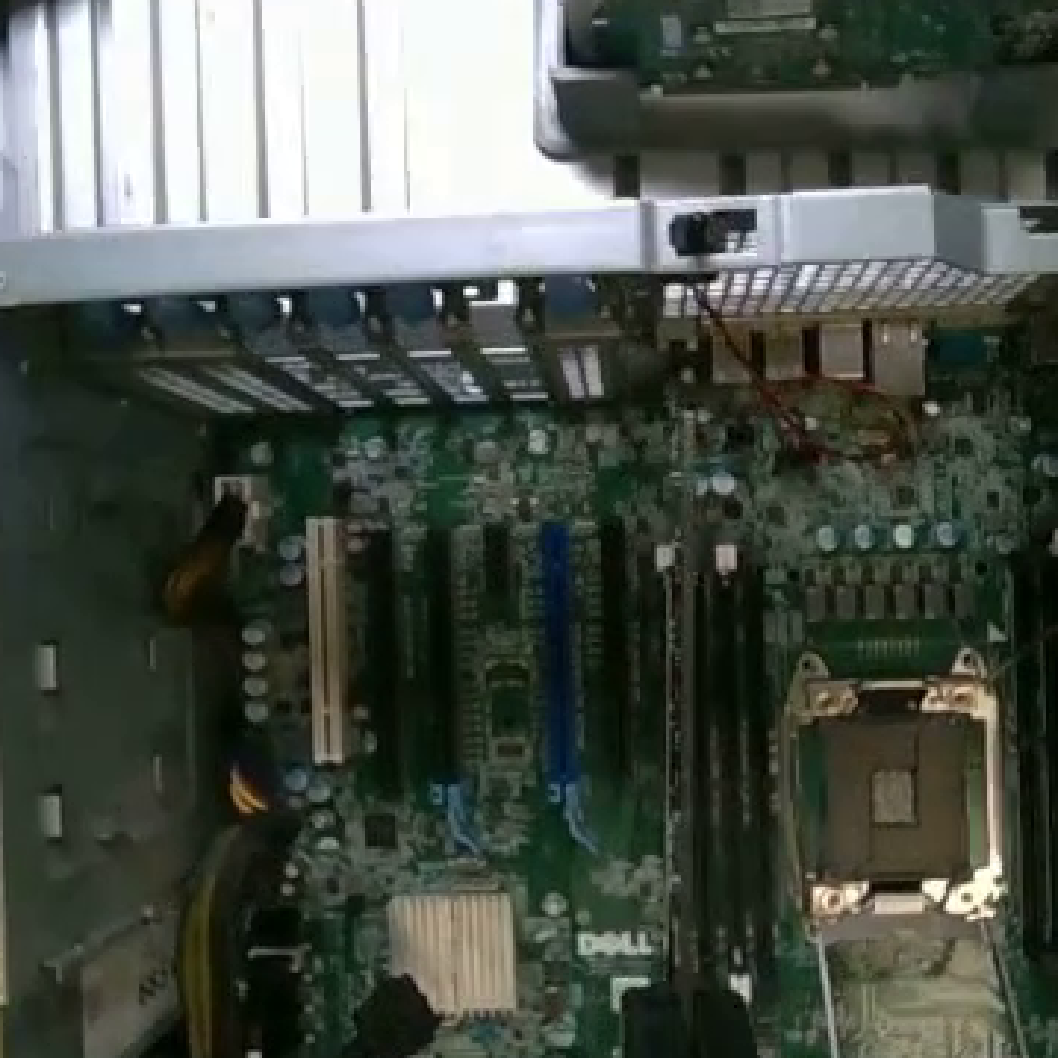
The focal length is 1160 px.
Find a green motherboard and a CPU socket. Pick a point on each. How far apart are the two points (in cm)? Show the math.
Green motherboard: pixel (537, 629), depth: about 41.8 cm
CPU socket: pixel (891, 761), depth: about 41.1 cm
Gap in the image plane: about 13.4 cm
Depth gap = 41.8 - 41.1 = 0.7 cm
Straight-line distance = sqrt(gap in the image plane^2 + depth gap^2) = sqrt(13.4^2 + 0.7^2) = 13.4 cm
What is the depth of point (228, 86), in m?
0.44
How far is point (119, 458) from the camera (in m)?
0.34
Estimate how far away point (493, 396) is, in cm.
40.4
